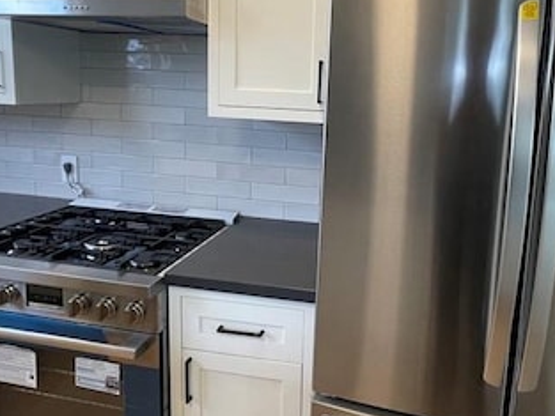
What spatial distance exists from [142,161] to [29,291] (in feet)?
2.43

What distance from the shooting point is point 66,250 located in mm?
1833

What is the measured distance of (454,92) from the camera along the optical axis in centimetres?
104

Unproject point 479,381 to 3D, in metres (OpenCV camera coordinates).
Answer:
(0.47, 0.39, 1.16)

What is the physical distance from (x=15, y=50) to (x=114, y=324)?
1127 mm

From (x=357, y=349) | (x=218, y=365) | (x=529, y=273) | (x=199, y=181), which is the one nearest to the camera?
(x=529, y=273)

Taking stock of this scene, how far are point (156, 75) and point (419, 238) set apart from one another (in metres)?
1.48

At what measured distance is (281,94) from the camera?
1702mm

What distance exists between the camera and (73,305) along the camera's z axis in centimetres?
169

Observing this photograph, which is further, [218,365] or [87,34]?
[87,34]

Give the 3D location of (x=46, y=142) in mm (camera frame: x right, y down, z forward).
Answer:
(-1045, -316, 2428)

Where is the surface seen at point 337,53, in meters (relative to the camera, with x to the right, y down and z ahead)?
(0.14, -0.36, 1.13)

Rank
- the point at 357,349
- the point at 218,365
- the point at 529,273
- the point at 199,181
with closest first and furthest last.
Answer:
the point at 529,273
the point at 357,349
the point at 218,365
the point at 199,181

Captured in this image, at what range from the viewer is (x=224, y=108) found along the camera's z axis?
1786 mm

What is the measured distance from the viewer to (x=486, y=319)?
1.12 meters

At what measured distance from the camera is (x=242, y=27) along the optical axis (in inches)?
66.6

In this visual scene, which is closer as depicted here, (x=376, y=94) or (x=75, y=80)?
(x=376, y=94)

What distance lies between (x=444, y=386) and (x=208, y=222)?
1.21 metres

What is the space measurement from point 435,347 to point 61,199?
1899mm

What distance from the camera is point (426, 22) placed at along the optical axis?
103 centimetres

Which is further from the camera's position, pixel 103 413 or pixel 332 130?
pixel 103 413

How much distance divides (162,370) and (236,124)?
96cm

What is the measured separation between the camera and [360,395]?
4.30ft
